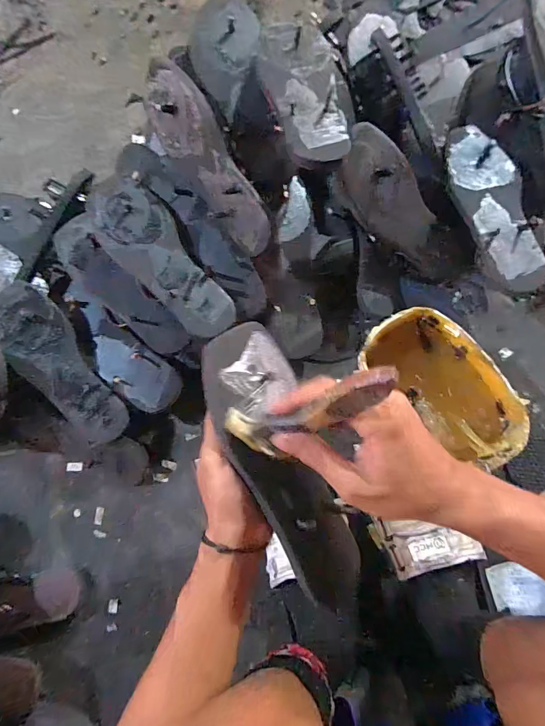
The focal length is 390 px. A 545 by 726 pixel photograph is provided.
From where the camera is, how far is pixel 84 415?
0.525 m

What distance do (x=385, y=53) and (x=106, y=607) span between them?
32.06 inches

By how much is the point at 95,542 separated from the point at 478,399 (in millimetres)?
564

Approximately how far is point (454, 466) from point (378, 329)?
0.733ft

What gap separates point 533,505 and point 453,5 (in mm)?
754

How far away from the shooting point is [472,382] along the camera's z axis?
0.481 m

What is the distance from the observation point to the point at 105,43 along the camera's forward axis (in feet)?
2.249

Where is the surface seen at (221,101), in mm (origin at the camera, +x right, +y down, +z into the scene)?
(-66, -335, 494)

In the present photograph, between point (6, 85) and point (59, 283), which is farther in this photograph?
point (6, 85)

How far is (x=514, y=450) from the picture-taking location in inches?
16.46

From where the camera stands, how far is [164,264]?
0.462 meters

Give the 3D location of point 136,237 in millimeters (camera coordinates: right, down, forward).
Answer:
(-166, -153, 470)

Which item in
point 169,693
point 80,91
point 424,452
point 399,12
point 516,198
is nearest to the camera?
point 424,452

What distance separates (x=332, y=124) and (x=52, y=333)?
17.22 inches

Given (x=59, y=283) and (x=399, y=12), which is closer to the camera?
(x=59, y=283)

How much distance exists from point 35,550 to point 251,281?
19.55 inches

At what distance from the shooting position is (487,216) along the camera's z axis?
1.530ft

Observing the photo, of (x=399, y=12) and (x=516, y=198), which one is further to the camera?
(x=399, y=12)

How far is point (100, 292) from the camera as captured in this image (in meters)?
0.526

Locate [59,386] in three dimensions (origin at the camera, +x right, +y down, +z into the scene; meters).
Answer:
(-0.279, 0.030, 0.505)

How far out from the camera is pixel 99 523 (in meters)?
0.560

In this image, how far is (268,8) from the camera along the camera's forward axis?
624 millimetres

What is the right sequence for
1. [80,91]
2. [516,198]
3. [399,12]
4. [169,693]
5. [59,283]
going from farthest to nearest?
[80,91] → [399,12] → [59,283] → [516,198] → [169,693]
